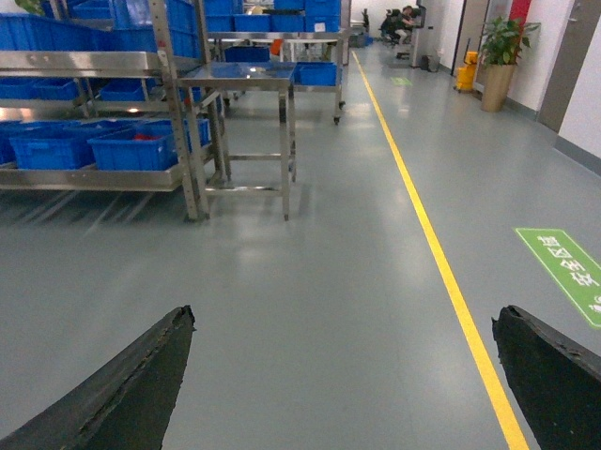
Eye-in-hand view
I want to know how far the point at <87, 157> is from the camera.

2.06 meters

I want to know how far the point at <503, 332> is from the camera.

0.10 meters

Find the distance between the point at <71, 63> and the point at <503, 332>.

2.00 meters

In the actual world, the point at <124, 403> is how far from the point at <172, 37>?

2.32 meters

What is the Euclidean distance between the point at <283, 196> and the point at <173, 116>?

0.69 meters

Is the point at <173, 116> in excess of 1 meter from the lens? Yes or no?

yes

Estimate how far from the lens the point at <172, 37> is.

2.01 meters

